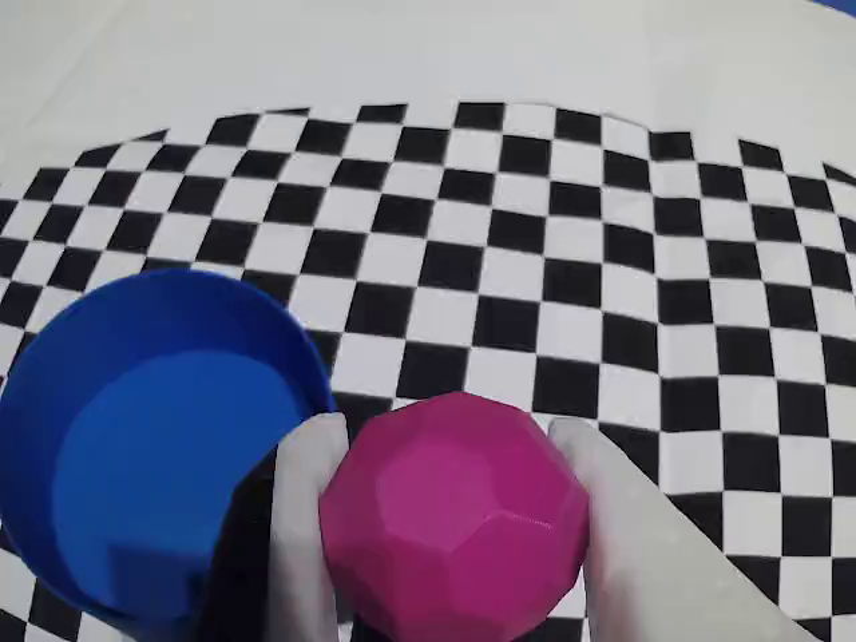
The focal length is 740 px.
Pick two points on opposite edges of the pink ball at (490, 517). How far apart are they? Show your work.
Physical span ≈ 3.5 cm
Opposite edges: (320, 517), (587, 517)
Span in pixels = 587 - 320 = 267 px
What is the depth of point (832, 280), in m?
0.25
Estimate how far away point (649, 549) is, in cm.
8.1
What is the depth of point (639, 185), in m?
0.27
